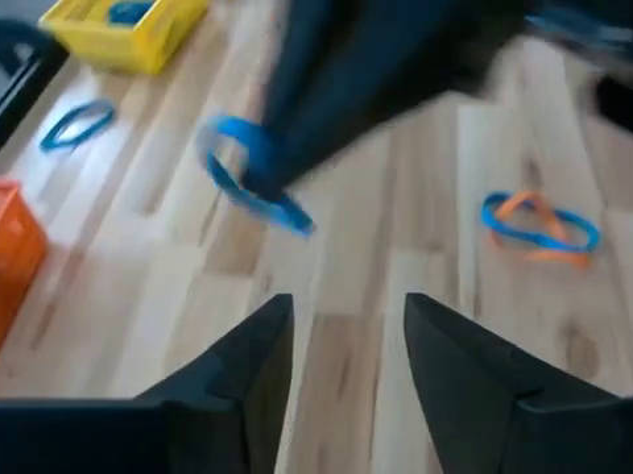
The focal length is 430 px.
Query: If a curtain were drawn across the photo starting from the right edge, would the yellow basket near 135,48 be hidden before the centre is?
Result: no
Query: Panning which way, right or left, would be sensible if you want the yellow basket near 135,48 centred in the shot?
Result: left
